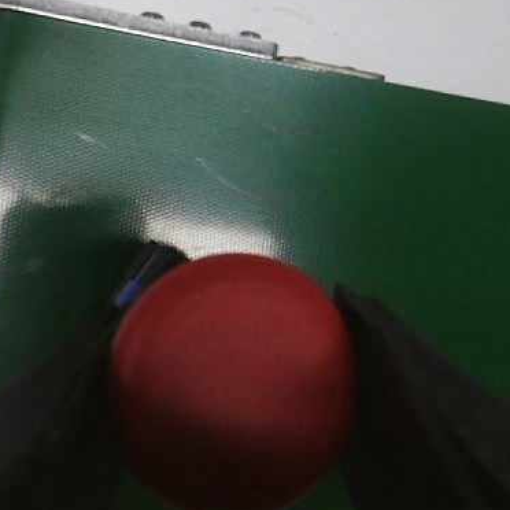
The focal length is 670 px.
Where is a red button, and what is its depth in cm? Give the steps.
Position in the image: (233, 362)
Edge pixels: (110, 387), (353, 387)
Apparent span = 353 − 110 = 243 px
True span ≈ 3.9 cm
Distance = focal length × true span / apparent span = 670 × 3.9 / 243 = 10.8 cm
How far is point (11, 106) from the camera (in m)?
0.172
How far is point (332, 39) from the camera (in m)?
0.264
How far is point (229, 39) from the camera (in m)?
0.182
